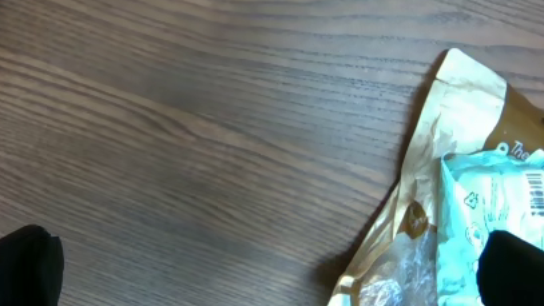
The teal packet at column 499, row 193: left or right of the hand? right
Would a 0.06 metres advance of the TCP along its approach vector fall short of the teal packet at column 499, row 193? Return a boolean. true
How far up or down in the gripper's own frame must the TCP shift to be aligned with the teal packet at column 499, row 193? down 0.079 metres
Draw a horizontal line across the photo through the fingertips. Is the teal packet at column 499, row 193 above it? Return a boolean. true
